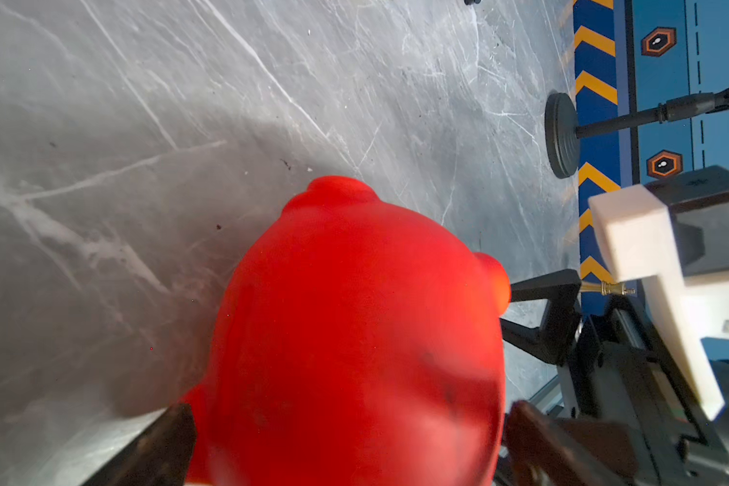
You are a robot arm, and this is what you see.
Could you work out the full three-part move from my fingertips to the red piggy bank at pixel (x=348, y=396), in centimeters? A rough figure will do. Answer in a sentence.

Relative to the gripper's fingertips, the red piggy bank at pixel (x=348, y=396) is positioned 0 centimetres left, 2 centimetres up and 1 centimetre back.

